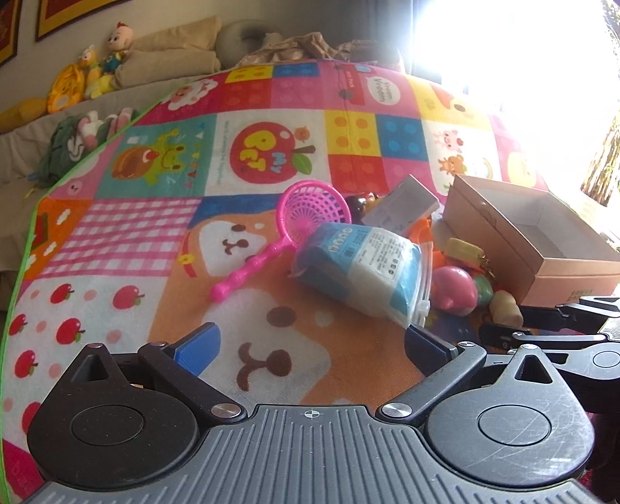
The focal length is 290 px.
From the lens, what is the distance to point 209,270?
0.268m

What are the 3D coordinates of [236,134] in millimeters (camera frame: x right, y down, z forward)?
(-133, -217, 475)

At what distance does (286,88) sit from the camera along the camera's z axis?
1.660 feet

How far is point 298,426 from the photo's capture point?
5.6 centimetres

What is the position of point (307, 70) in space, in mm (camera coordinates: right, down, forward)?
(-6, -401, 535)

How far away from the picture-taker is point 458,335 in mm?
208

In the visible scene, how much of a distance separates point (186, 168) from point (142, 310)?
0.304 metres

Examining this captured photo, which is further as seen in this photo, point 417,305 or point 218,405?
point 417,305

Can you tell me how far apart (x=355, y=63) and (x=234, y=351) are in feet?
2.166

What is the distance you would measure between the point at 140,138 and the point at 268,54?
1.591ft

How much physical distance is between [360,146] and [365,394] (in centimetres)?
44.1

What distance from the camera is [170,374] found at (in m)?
0.074

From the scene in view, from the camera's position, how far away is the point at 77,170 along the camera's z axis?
1.278 ft

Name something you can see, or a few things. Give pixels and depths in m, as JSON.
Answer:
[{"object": "cream cylinder toy", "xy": [504, 312], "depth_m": 0.201}, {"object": "colourful play mat", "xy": [271, 116], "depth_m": 0.487}, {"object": "pink round toy", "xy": [453, 289], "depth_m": 0.214}, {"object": "blue-and-white packet", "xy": [364, 268], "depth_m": 0.210}, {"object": "white flat box", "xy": [403, 206], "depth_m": 0.293}, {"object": "open pink cardboard box", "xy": [543, 264], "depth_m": 0.190}]

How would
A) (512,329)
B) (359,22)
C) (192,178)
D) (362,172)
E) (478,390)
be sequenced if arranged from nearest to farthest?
1. (478,390)
2. (512,329)
3. (192,178)
4. (362,172)
5. (359,22)

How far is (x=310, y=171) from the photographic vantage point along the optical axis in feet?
1.542

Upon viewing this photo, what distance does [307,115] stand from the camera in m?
0.495

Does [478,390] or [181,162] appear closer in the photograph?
[478,390]
